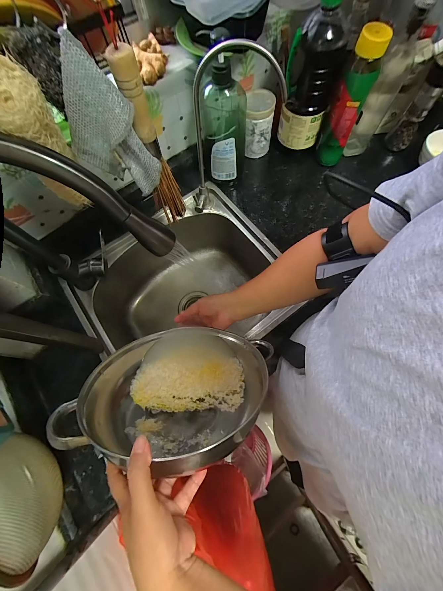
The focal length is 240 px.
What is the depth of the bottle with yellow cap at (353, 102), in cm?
52.4
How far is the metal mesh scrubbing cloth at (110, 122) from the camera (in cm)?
28.8
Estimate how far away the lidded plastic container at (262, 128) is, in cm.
60.6
